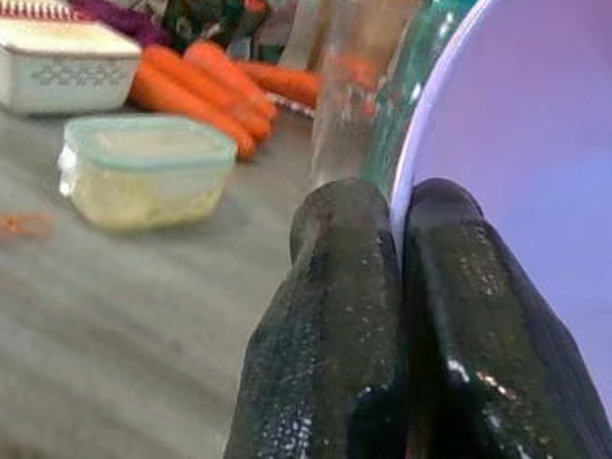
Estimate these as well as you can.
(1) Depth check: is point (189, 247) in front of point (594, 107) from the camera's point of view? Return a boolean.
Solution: false
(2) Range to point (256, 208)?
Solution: Around 15.8 in.
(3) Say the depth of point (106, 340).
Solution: Depth: 10.1 in.
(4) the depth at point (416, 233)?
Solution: Around 3.0 in.
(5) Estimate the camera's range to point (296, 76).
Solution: It's roughly 24.4 in from the lens.
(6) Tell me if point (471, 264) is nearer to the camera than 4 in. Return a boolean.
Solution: true
